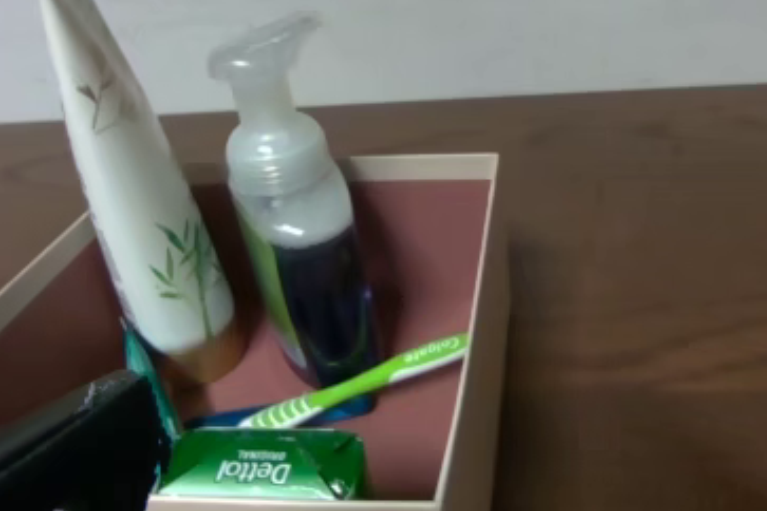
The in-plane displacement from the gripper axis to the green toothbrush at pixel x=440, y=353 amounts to 2.0 centimeters to the left and 13.4 centimeters down.
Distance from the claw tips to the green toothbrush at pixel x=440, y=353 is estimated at 23.1 centimeters.
